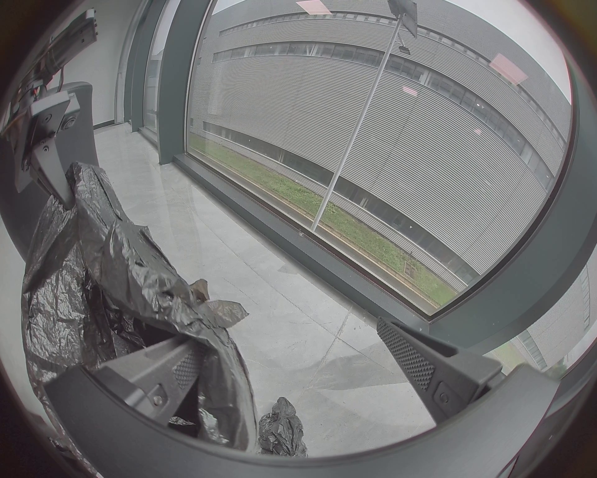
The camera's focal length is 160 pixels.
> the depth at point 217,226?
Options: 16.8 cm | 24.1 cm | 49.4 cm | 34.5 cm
49.4 cm
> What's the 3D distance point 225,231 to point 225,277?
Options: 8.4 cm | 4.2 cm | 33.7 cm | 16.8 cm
16.8 cm
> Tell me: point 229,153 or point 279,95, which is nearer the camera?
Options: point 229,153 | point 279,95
point 279,95
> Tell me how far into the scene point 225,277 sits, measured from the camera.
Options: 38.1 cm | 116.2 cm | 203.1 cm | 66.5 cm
38.1 cm
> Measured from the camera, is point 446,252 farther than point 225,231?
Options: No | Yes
No
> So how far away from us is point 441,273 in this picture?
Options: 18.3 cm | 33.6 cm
33.6 cm
